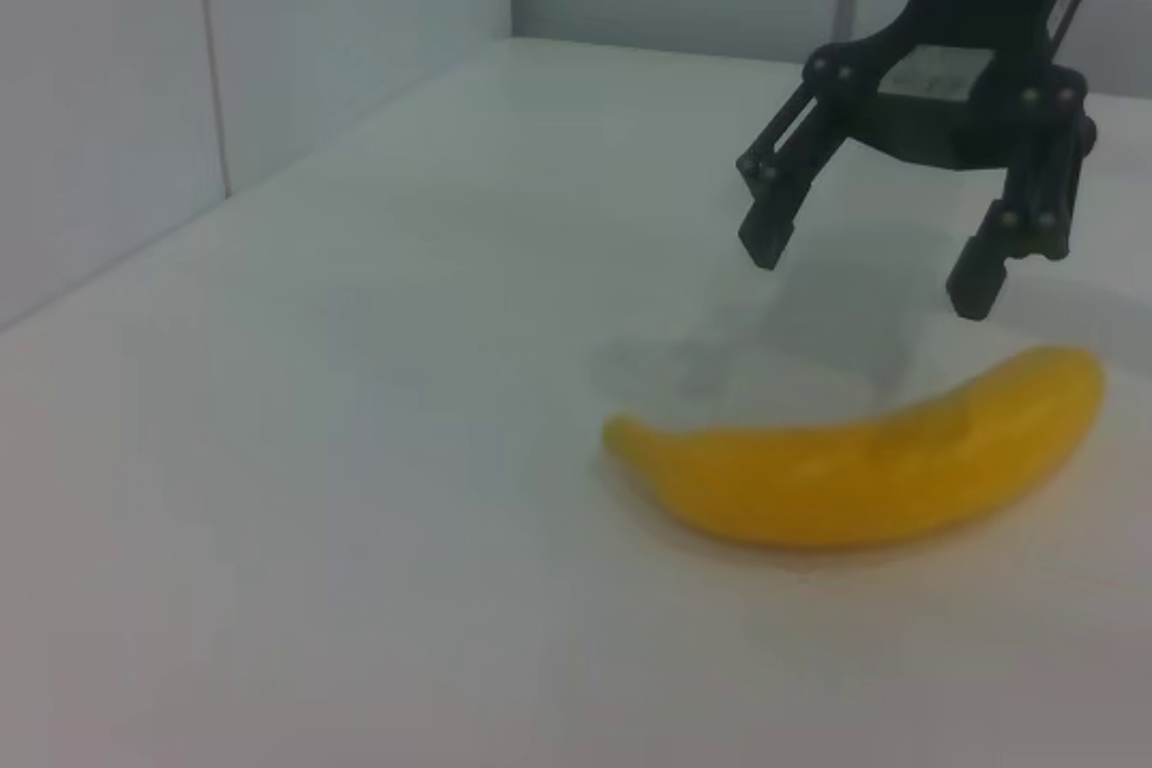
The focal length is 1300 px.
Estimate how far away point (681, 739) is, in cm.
34.2
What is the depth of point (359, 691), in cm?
36.1
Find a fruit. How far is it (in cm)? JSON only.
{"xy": [876, 460], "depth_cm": 40.6}
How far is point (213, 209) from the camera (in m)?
0.686
